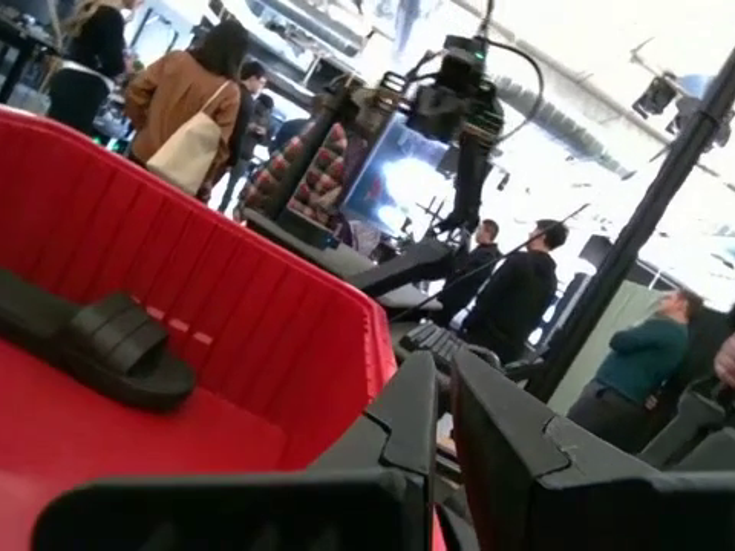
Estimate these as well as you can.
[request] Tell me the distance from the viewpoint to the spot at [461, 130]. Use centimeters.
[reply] I'd say 66.7 centimeters.
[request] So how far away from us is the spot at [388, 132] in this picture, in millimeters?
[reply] Roughly 1303 millimeters.
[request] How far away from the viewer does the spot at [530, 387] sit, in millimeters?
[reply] It's 760 millimeters away.
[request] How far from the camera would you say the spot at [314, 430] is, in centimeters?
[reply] 48.3 centimeters, roughly.
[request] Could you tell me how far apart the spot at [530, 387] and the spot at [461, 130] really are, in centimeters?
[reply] It's about 40.4 centimeters.
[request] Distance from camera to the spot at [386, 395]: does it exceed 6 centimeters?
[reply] yep
